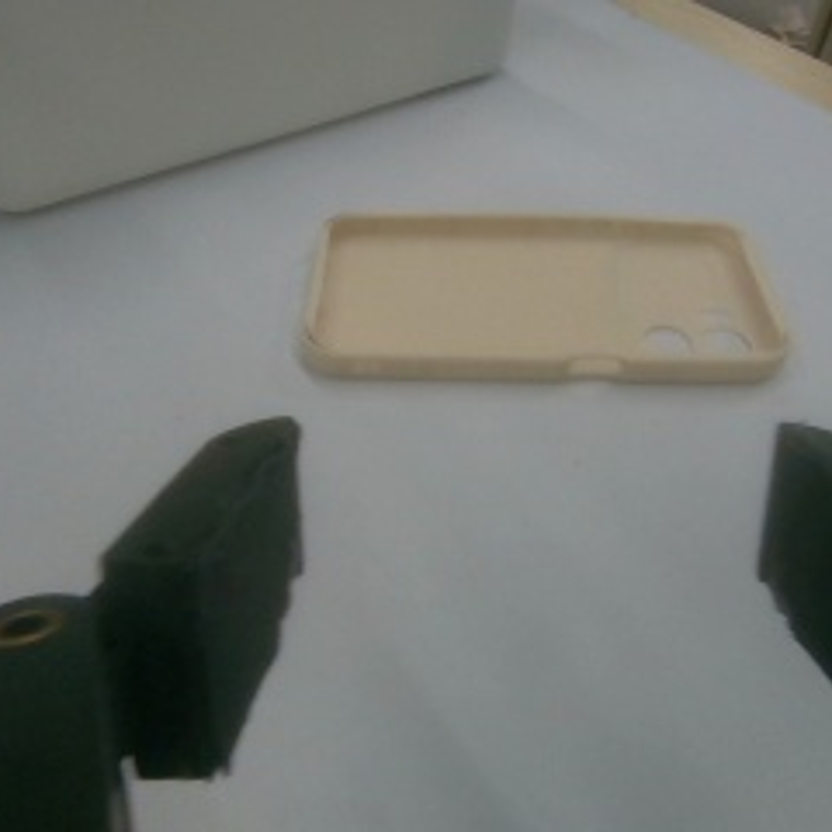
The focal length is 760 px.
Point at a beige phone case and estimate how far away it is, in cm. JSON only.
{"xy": [452, 296], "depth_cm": 27.9}
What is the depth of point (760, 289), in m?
0.279
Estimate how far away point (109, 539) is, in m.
0.210
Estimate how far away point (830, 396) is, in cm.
25.6
